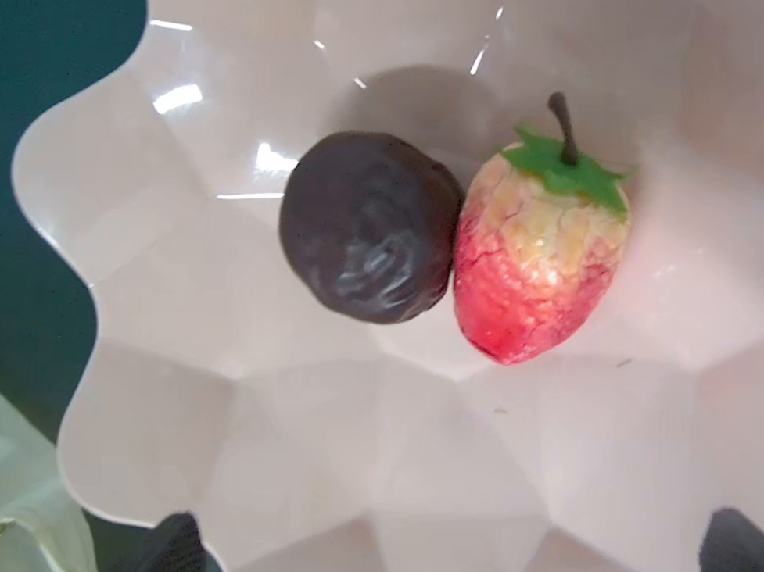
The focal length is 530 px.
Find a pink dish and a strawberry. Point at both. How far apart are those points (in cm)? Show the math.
Pink dish: pixel (489, 520), depth ≈ 17.8 cm
Strawberry: pixel (537, 261), depth ≈ 14.4 cm
Difference in the image plane ≈ 8.2 cm
Depth difference = 17.8 - 14.4 = 3.4 cm
Straight-line distance = √(difference in the image plane² + depth difference²) = √(8.2² + 3.4²) = 8.9 cm
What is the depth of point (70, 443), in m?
0.175
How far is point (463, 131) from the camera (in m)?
0.188
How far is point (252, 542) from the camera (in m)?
0.174
